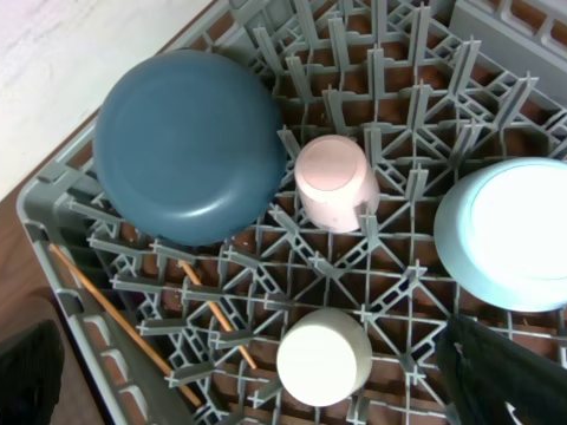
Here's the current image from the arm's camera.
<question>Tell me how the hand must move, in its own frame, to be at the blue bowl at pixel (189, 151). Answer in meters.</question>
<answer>left: 0.052, down: 0.025 and forward: 0.270</answer>
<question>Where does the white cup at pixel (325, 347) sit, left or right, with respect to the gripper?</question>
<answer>right</answer>
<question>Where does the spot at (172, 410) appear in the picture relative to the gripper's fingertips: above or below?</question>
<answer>below</answer>
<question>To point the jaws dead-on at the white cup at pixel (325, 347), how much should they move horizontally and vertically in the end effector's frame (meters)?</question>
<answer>right: 0.057 and down: 0.131</answer>
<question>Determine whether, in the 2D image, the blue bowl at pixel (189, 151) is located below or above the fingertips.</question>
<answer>above</answer>
